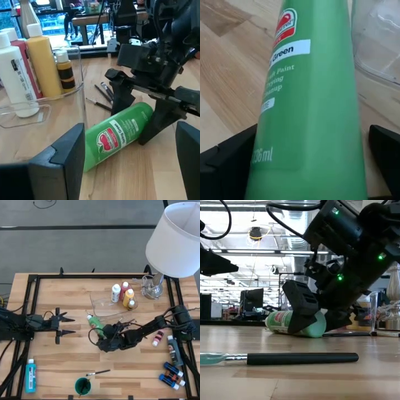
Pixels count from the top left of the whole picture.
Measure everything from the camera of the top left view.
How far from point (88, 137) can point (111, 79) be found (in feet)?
0.43

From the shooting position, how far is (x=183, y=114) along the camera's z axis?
253 millimetres

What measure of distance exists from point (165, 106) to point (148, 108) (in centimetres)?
3.9

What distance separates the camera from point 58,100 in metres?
0.22

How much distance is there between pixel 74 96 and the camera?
227 millimetres

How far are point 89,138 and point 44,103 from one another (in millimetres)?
70

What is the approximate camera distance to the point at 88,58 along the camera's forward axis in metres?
0.68

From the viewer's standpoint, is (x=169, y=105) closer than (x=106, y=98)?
Yes

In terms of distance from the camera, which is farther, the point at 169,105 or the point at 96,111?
the point at 96,111

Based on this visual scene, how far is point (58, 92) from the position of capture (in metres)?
0.44

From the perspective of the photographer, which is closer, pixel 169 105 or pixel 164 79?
pixel 169 105

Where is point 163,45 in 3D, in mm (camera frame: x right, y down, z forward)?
(95, -82, 267)

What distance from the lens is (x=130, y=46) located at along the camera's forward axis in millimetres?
247

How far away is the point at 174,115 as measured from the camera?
0.832 feet

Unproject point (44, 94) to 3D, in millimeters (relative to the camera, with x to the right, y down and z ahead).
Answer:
(-130, -12, 433)

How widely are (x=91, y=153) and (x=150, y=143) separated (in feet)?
0.34

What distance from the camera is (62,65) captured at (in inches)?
16.31

